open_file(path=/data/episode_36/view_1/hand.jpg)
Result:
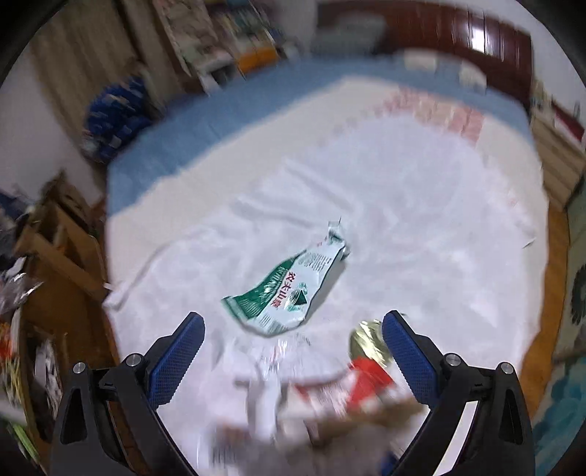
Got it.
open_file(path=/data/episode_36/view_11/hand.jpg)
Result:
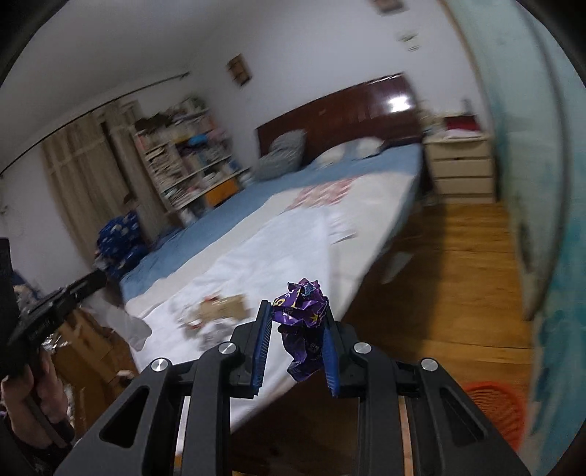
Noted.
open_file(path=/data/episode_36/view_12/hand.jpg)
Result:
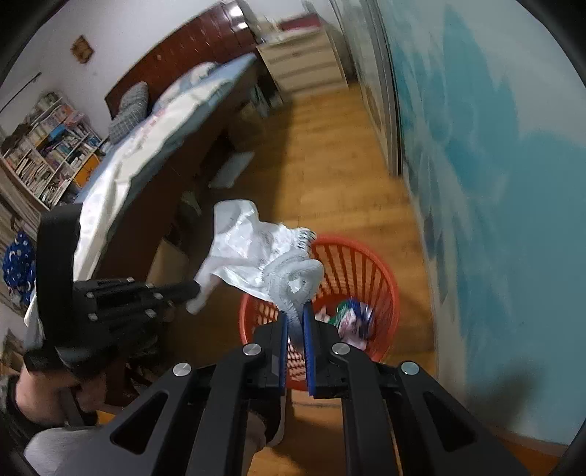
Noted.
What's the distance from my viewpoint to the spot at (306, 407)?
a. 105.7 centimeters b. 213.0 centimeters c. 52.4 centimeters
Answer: c
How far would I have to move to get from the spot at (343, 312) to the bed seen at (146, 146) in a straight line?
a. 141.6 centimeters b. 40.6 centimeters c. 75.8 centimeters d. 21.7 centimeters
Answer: c
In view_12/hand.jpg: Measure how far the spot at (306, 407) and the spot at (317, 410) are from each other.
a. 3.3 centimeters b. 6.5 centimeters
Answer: a
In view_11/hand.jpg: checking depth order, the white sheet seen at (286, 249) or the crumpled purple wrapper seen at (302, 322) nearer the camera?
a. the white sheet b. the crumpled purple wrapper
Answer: b
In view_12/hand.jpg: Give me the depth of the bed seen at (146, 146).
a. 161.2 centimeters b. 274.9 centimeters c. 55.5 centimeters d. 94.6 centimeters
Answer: c
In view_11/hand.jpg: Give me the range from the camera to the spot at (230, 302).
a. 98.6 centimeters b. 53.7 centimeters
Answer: b
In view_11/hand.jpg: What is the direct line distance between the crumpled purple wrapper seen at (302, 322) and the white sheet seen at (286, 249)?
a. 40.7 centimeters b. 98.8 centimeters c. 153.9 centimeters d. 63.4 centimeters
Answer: d
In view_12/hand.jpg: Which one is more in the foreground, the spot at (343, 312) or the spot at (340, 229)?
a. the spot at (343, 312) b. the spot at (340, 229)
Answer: a
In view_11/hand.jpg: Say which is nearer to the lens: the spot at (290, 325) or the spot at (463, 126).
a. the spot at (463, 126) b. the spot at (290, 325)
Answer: b
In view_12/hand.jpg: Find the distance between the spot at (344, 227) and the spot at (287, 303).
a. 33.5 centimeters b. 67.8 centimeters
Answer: b
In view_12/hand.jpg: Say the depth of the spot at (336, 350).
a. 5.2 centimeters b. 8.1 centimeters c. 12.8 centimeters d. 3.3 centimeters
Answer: b
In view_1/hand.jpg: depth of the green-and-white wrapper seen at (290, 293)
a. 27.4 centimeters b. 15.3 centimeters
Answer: a
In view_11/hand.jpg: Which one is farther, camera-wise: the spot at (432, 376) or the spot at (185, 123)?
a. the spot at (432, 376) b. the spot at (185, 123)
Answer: b
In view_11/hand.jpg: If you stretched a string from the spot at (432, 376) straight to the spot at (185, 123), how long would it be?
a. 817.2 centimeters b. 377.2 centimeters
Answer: b
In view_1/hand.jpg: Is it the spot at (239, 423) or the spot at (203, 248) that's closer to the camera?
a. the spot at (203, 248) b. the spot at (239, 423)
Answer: b
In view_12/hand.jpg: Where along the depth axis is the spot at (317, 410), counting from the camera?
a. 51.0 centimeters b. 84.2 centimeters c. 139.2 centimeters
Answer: a
